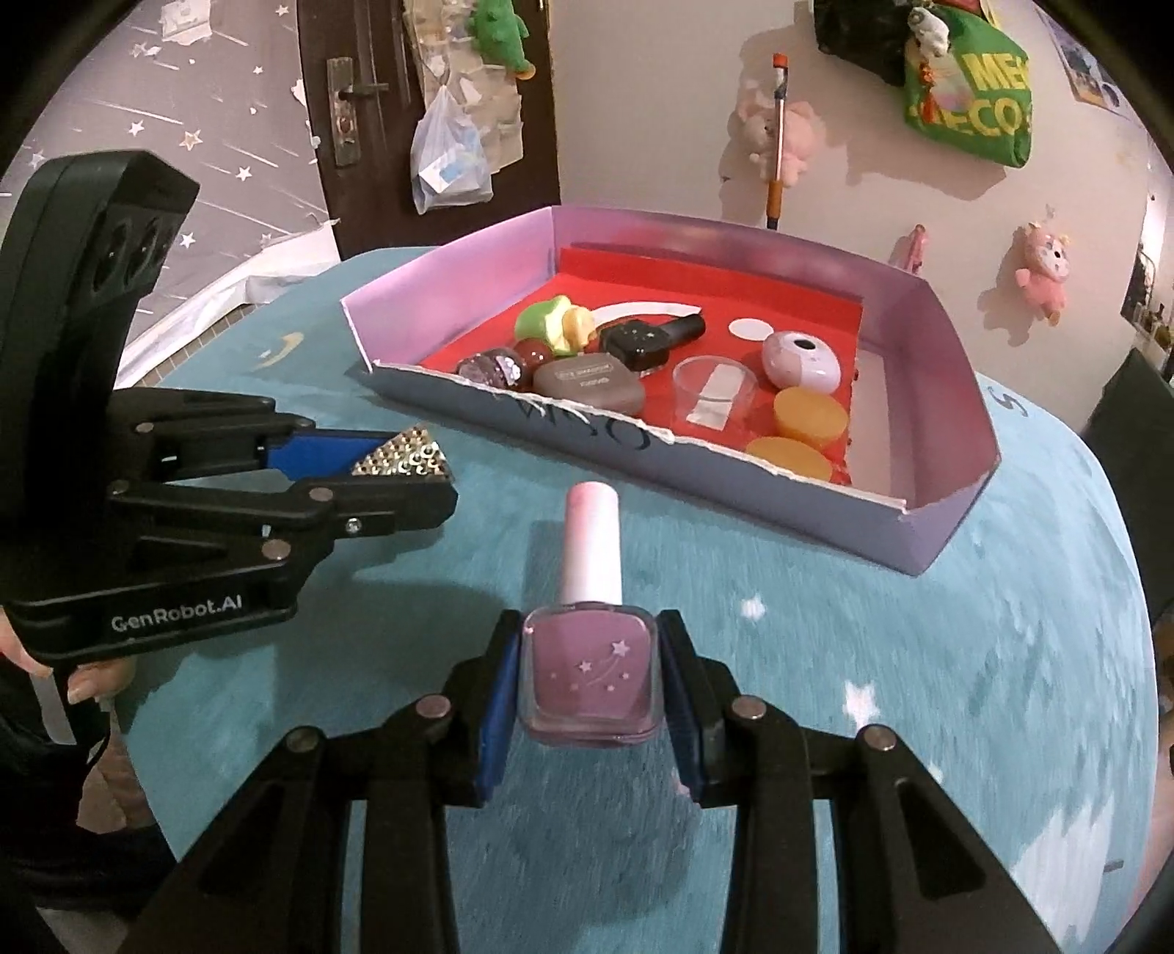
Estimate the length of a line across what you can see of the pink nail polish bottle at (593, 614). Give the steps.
Real size ~ 3.0 cm
Edge pixels: (530, 614), (649, 614)
Size in pixels = 649 - 530 = 119 px
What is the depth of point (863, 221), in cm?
80.7
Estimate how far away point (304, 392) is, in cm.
27.7
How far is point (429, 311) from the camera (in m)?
0.267
